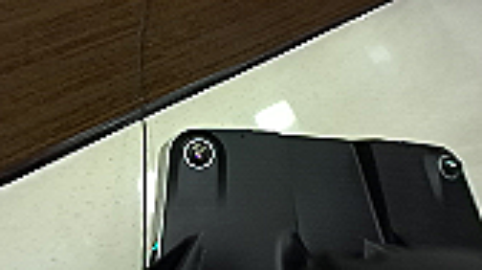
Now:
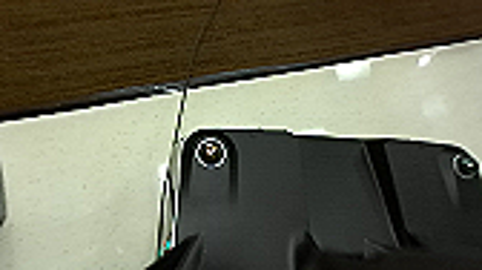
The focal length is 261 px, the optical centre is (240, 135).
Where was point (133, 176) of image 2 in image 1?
[104, 230]
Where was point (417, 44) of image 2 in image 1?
[354, 12]
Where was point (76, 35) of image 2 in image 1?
out of view
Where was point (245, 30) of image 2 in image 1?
[182, 40]
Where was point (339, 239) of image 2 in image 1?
[327, 247]
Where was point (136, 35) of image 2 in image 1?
[63, 77]
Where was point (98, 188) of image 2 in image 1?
[70, 255]
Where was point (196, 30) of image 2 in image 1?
[129, 53]
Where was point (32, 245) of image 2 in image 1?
out of view
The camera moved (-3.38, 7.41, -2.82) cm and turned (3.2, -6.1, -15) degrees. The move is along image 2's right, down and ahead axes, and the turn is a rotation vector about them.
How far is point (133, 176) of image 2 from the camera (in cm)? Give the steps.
In image 1: (104, 230)
Lens distortion: small
Corrected for the turn = (104, 230) rotated by (-3.2, 6.1, 15) degrees = (115, 207)
Disparity in y = 207 - 176 = 31 px
Pixels from centre = 207 - 135 = 72 px
Depth = (focal length * move down - pixels from centre * move ahead) / disparity = (261 * 7.41 - 72 * (-2.82)) / 31 = (1934.01 - (-203.04)) / 31 = 2137.05 / 31 = 68.9 cm
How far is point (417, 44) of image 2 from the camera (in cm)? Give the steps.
In image 1: (354, 12)
Lens distortion: small
Corrected for the turn = (354, 12) rotated by (-3.2, 6.1, 15) degrees = (413, 61)
Disparity in y = 61 - 44 = 17 px
Pixels from centre = 61 - 135 = -74 px
Depth = (focal length * move down - pixels from centre * move ahead) / disparity = (261 * 7.41 - (-74) * (-2.82)) / 17 = (1934.01 - 208.68) / 17 = 1725.33 / 17 = 101.5 cm
